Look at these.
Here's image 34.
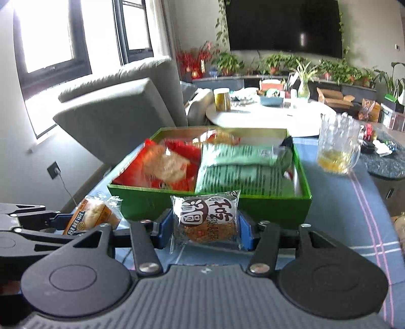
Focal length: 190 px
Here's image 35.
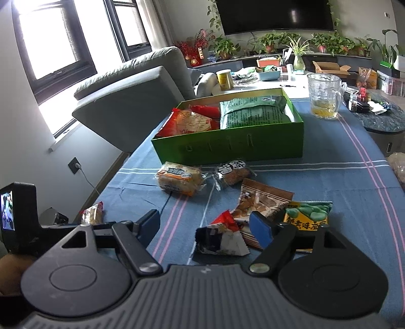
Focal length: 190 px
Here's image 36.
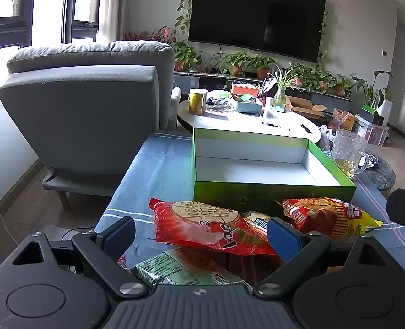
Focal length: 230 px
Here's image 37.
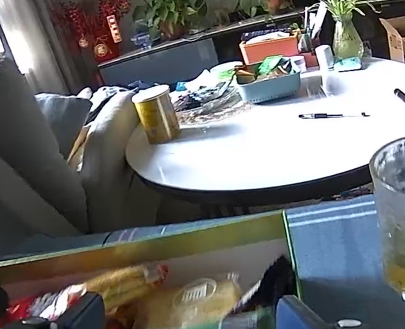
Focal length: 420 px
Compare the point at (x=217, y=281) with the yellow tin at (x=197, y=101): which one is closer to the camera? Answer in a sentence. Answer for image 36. Looking at the point at (x=217, y=281) and the yellow tin at (x=197, y=101), the camera sits closer to the point at (x=217, y=281).
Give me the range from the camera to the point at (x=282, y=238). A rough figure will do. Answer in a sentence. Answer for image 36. The point at (x=282, y=238) has a depth from the camera of 12 cm.
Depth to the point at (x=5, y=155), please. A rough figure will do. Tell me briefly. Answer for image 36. The camera depth at the point at (x=5, y=155) is 89 cm.
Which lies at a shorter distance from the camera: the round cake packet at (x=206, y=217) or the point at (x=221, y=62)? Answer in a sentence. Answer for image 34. Of the point at (x=221, y=62) and the round cake packet at (x=206, y=217), the one nearer the lens is the round cake packet at (x=206, y=217).
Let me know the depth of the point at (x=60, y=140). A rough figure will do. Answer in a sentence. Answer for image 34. The distance from the camera to the point at (x=60, y=140) is 93 cm.
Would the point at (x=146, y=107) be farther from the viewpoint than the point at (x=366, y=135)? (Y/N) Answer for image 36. N
